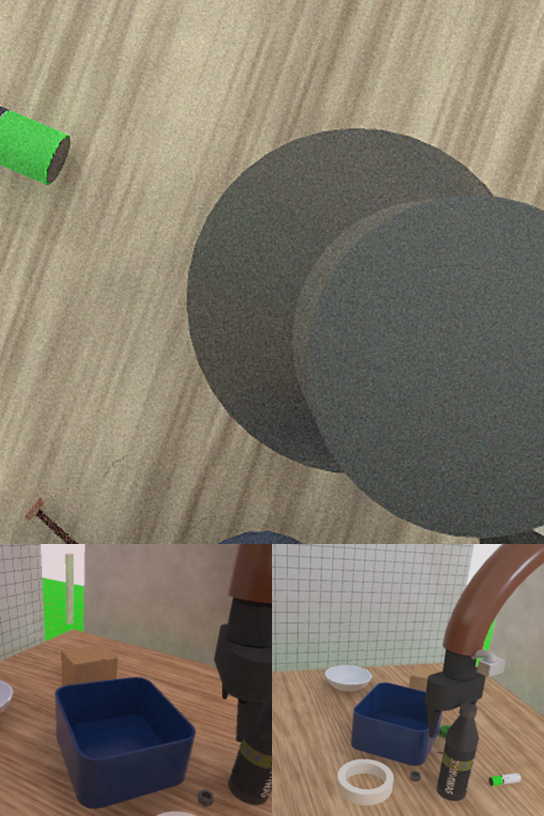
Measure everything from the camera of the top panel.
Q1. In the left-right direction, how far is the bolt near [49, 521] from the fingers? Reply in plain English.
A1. Close to 6.0 centimeters left.

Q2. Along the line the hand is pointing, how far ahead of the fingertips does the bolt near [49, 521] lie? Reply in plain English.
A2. The bolt near [49, 521]: 9.9 centimeters.

